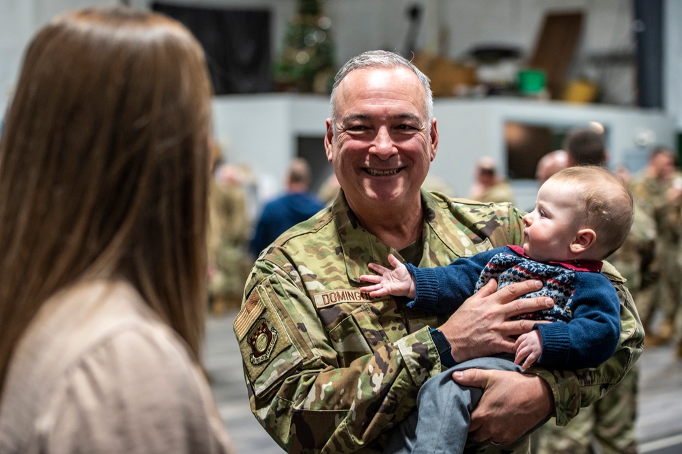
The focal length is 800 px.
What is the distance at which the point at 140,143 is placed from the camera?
3.31 ft

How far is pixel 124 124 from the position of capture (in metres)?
1.01

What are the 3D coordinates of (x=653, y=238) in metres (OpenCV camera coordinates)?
(1.94, 0.07, 5.00)

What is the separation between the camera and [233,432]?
16.8 ft

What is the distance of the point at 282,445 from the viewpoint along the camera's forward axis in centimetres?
187

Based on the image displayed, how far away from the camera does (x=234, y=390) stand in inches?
250

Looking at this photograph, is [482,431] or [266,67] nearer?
[482,431]

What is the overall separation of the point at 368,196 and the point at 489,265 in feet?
1.15

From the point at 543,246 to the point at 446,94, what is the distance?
1149cm

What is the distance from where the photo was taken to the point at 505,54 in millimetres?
14523

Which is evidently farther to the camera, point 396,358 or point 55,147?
point 396,358

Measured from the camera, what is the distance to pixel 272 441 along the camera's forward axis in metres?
4.99

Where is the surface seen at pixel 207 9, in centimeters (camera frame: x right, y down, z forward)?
(-261, -426, 1570)

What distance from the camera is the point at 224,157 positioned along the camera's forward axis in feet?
40.8

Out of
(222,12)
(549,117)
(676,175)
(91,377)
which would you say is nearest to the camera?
(91,377)

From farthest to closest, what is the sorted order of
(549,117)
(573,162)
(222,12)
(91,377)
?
1. (222,12)
2. (549,117)
3. (573,162)
4. (91,377)

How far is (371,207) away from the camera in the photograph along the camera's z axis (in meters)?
2.09

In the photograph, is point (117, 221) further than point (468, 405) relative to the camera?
No

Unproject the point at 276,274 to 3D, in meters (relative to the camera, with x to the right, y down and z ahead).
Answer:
(-0.16, 0.12, 1.94)

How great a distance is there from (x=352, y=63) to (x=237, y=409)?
13.4 feet

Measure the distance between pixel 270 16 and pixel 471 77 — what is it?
5.09 metres

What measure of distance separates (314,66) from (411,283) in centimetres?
1204

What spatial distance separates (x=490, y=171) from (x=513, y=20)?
371 inches
